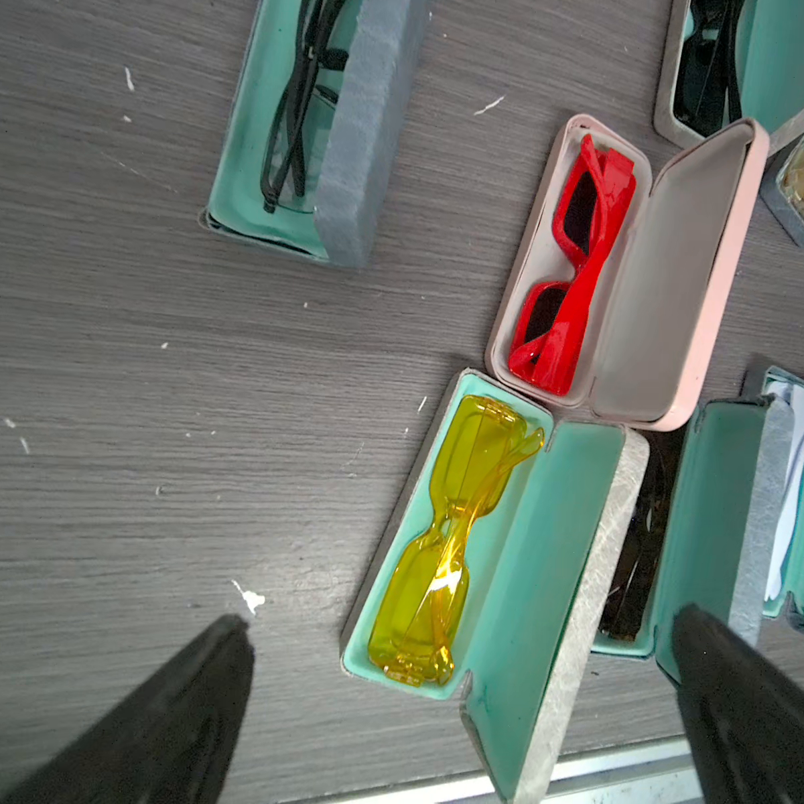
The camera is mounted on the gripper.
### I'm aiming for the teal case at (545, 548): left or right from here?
Looks like right.

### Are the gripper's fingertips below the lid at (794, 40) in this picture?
Yes.

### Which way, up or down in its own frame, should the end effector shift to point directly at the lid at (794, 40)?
The gripper should go up.

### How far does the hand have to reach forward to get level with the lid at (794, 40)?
Roughly 27.8 cm.

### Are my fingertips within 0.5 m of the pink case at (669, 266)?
Yes

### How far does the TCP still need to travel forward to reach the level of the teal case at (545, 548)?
Around 10.4 cm forward.

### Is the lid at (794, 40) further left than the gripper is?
No

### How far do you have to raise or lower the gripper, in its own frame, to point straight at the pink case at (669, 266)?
The gripper should go 3.3 cm up.

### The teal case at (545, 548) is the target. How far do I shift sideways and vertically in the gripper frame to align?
It's 4.5 cm right and 7.9 cm down.

